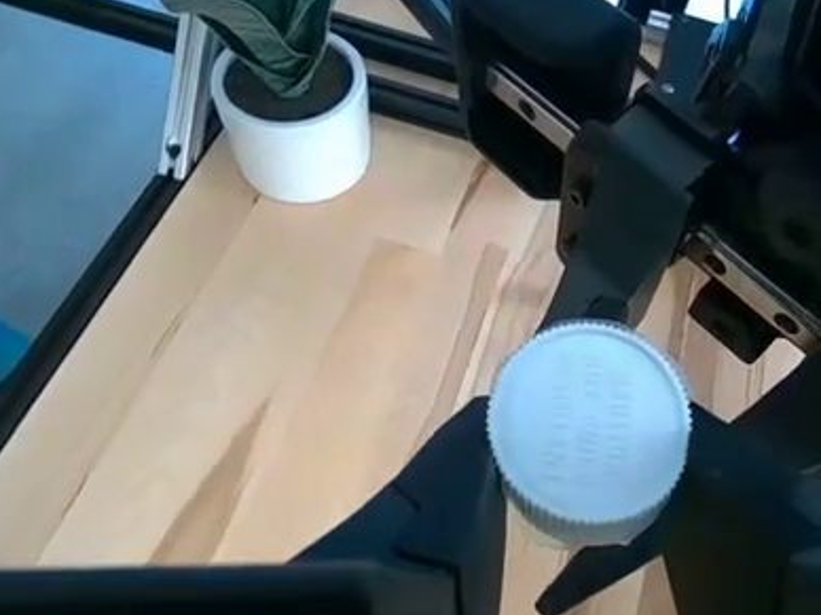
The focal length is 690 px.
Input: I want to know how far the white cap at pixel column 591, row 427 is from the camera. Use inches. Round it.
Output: From the viewpoint of this photo, the white cap at pixel column 591, row 427 is 3in away.
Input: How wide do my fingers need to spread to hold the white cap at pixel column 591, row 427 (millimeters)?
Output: The white cap at pixel column 591, row 427 is approximately 25mm in width.
